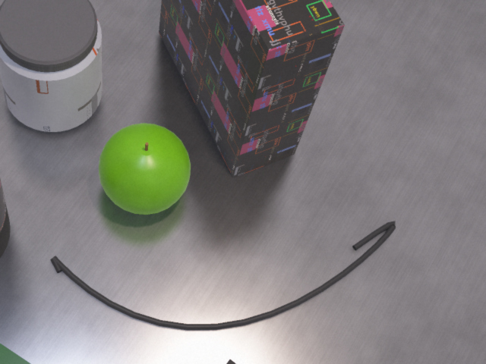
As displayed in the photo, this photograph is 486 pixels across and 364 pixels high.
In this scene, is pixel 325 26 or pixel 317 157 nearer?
pixel 325 26

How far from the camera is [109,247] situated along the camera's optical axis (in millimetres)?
805

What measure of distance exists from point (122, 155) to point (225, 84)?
98 millimetres

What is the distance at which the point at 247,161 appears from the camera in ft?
2.714

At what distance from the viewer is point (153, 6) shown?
0.911 meters

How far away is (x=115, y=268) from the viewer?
2.618 ft

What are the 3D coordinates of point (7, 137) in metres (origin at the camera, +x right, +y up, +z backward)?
(-0.201, 0.038, -0.835)

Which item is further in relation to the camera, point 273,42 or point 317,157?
point 317,157

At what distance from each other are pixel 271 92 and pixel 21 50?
0.193 meters

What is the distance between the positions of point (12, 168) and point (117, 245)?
11.1 cm

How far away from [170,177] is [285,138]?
10.8 cm

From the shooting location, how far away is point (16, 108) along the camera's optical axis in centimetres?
82.0

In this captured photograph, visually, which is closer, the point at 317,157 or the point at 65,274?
the point at 65,274

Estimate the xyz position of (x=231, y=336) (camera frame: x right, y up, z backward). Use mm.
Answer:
(-9, -124, -786)

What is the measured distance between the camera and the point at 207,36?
773 millimetres

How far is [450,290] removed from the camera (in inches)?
32.58

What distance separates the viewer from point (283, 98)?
2.444 feet
